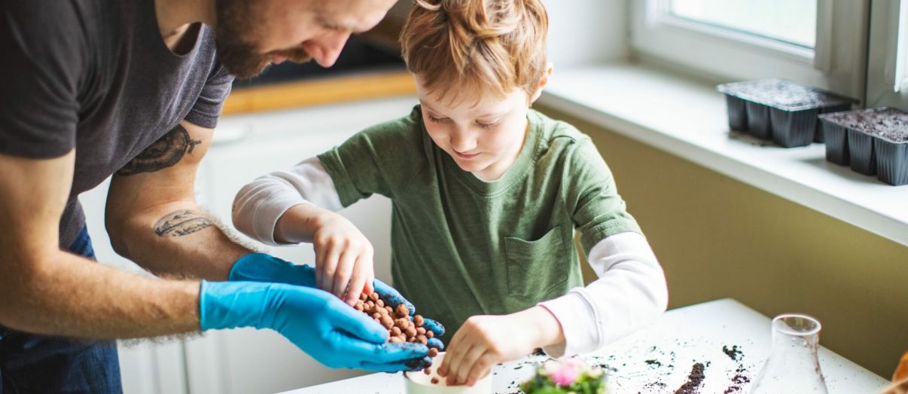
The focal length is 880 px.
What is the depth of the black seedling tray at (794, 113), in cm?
154.6
